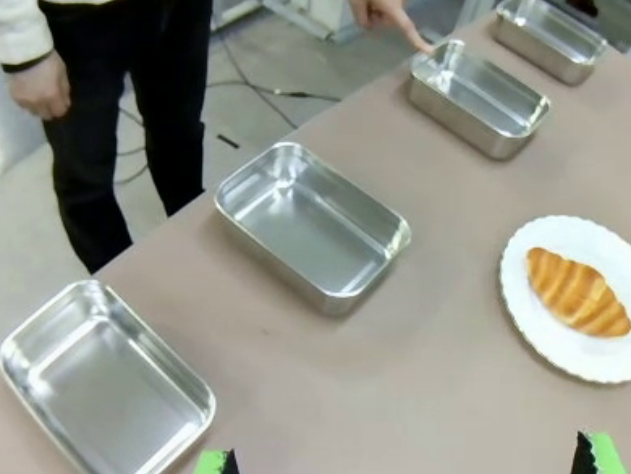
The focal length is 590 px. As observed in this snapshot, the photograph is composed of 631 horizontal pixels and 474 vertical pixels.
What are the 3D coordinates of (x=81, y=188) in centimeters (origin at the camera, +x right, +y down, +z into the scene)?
(-46.3, -10.3, 110.5)

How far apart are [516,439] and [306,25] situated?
2.149 metres

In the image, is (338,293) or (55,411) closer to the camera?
(55,411)

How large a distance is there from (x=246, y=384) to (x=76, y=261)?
4.185ft

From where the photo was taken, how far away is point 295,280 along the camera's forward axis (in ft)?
1.847

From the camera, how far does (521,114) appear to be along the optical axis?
2.607 ft

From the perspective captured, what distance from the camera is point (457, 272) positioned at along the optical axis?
0.637 metres

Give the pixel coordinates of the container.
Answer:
[478,97]

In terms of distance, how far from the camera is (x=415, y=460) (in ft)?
1.659

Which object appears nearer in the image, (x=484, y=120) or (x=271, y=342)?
(x=271, y=342)

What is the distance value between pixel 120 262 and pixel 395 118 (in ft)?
1.319

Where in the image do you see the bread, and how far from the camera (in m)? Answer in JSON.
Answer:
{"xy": [576, 292], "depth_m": 0.599}

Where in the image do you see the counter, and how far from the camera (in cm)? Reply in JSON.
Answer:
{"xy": [395, 390], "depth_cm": 54.6}

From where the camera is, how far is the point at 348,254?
2.041ft

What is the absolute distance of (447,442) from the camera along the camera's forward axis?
1.705 feet

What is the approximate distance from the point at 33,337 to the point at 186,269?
17.3cm

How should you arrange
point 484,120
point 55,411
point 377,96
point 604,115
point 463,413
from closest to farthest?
point 55,411, point 463,413, point 484,120, point 377,96, point 604,115

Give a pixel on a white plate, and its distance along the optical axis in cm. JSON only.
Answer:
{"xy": [557, 350], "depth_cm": 57.7}

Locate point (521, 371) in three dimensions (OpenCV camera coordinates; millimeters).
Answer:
(214, 137, 573)

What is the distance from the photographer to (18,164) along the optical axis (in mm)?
1806

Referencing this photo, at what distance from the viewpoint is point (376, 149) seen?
734 mm
